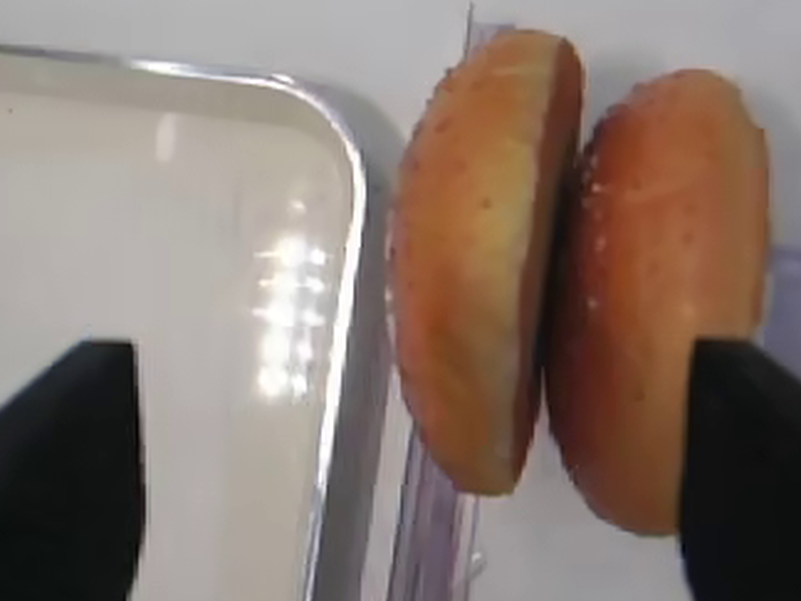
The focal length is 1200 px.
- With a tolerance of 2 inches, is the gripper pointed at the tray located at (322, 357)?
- Nope.
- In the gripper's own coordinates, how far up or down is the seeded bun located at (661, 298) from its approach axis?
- 1.1 inches down.
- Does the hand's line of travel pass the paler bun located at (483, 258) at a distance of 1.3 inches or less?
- Yep.
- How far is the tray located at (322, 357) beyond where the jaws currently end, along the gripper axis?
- 6.5 inches.
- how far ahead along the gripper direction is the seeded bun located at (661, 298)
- 3.2 inches.
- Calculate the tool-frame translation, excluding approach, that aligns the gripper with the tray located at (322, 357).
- 0.9 inches left; 3.6 inches down.
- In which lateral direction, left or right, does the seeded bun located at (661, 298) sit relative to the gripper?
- Right.
